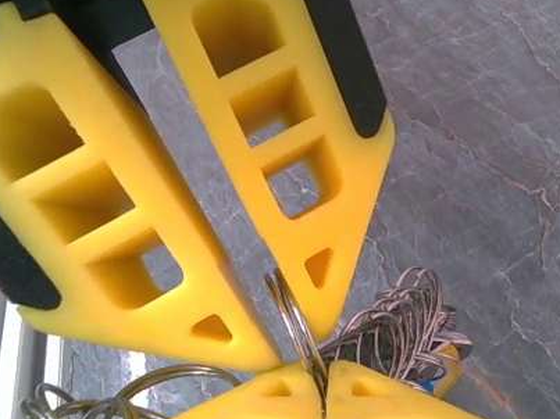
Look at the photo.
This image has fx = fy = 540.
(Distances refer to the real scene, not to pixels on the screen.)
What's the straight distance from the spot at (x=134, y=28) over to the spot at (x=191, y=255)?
58 millimeters
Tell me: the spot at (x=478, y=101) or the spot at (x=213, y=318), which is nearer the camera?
The spot at (x=213, y=318)
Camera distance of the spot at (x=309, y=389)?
81 millimeters
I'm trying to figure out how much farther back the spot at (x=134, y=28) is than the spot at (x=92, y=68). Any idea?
39 millimeters
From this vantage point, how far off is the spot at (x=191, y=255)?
84 millimeters
